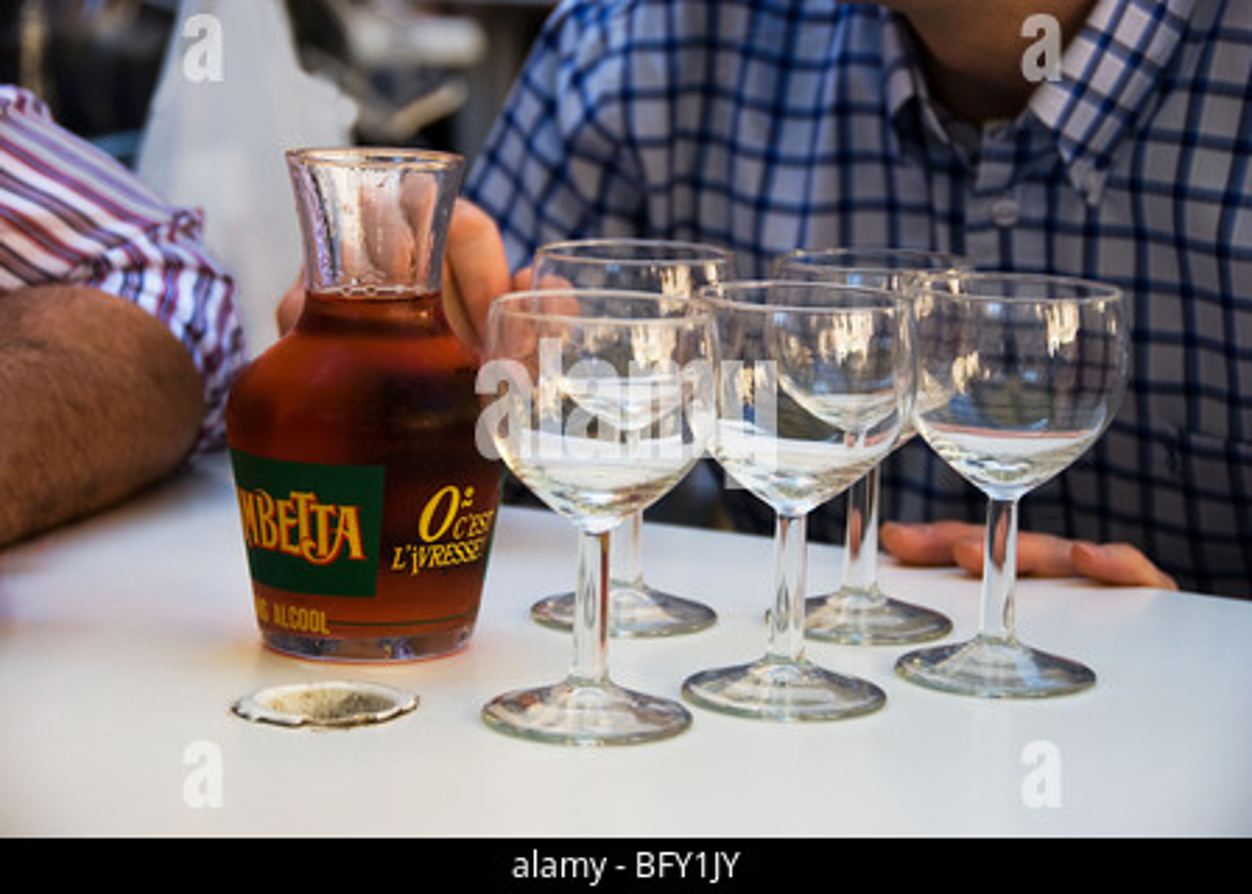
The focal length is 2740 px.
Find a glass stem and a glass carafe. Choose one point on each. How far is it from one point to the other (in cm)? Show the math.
Glass stem: at (591, 610), depth ~ 86.9 cm
Glass carafe: at (367, 428), depth ~ 90.2 cm
Offset across the image ~ 9.4 cm
Depth offset = 90.2 - 86.9 = 3.3 cm
Straight-line distance = sqrt(offset across the image**2 + depth offset**2) = sqrt(9.4**2 + 3.3**2) = 10.0 cm
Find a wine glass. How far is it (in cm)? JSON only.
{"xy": [596, 467], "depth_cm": 83.1}
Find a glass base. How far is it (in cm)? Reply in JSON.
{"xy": [585, 716], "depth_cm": 86.5}
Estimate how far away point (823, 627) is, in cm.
99.3
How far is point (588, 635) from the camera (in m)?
0.88
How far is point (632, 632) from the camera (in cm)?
98.4
